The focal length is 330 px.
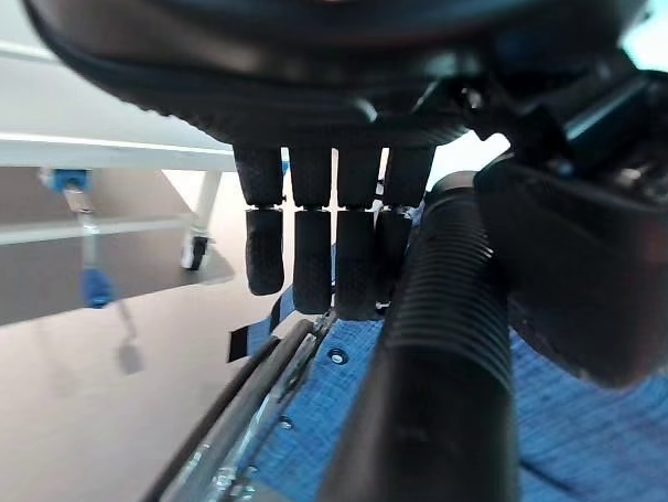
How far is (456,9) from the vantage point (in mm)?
45

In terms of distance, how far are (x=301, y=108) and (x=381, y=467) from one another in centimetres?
5.8

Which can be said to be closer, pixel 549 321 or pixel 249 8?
pixel 249 8

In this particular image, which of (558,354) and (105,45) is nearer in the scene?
(105,45)

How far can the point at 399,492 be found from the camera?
3.9 cm

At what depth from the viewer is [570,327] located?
0.215ft

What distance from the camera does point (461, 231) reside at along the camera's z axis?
7.8 cm

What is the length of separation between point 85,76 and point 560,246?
86 millimetres

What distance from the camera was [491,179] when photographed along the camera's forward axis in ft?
0.209

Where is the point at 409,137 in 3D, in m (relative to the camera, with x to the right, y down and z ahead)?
(0.017, -0.026, 0.077)

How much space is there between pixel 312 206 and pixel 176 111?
0.197 ft

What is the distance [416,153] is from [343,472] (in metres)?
0.085

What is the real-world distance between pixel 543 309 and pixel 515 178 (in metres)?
0.029

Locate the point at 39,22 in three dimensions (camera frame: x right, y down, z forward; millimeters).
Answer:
(-43, -33, 50)

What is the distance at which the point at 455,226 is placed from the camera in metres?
0.079

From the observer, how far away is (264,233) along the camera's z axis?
126 mm

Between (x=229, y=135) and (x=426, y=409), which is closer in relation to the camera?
(x=426, y=409)

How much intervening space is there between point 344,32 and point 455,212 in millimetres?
51

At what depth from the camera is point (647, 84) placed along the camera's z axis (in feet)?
0.165

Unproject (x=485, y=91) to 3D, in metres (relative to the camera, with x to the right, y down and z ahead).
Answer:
(0.026, -0.027, 0.057)

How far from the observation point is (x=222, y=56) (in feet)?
0.171
